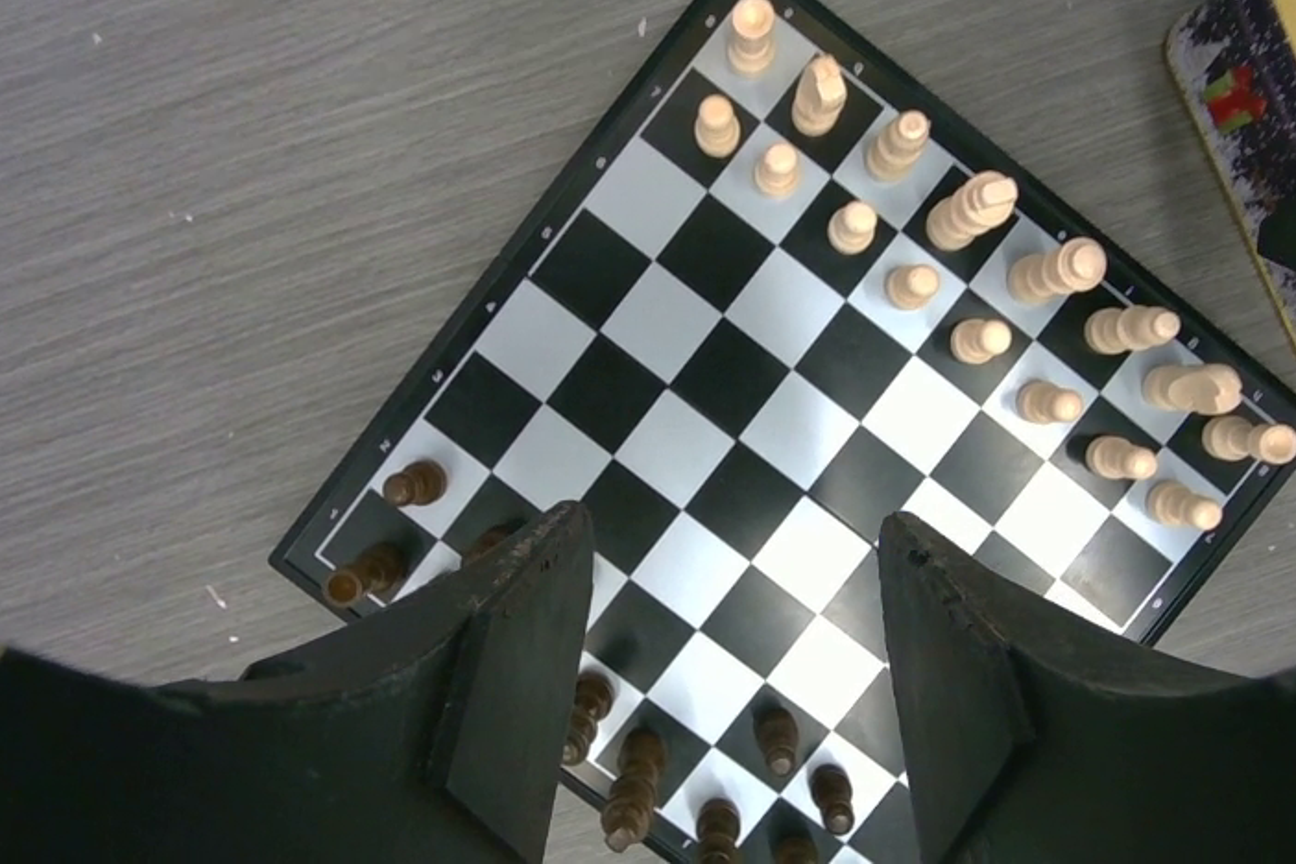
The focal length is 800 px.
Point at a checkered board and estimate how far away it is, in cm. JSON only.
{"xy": [678, 373], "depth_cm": 28.8}
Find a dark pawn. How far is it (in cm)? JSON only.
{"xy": [829, 781], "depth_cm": 29.3}
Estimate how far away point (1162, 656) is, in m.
0.078
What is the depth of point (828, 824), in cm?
28.5
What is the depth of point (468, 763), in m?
0.081
